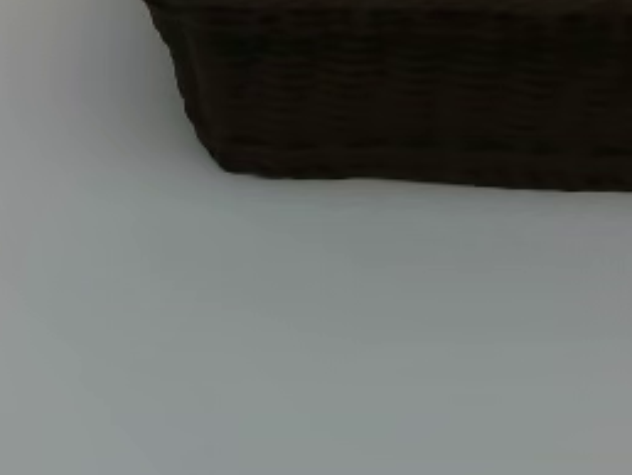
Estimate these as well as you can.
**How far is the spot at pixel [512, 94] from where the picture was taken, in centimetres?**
49.6 centimetres

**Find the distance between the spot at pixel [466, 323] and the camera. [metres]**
0.492 metres

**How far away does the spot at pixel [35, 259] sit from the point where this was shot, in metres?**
0.504 metres

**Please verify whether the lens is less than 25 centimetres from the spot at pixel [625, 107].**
Nope

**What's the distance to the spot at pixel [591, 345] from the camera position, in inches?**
19.2 inches

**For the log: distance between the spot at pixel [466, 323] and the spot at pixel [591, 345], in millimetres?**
41 millimetres

